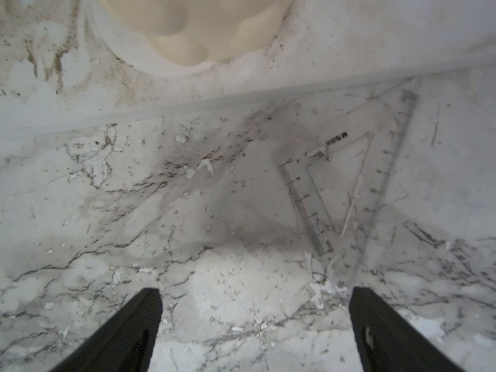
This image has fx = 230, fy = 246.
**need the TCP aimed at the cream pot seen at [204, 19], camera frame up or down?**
up

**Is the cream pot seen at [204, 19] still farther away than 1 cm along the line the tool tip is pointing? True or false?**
true

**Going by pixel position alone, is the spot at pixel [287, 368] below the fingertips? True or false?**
true

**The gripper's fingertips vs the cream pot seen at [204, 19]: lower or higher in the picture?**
lower

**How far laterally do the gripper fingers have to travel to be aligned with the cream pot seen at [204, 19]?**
1.6 cm left

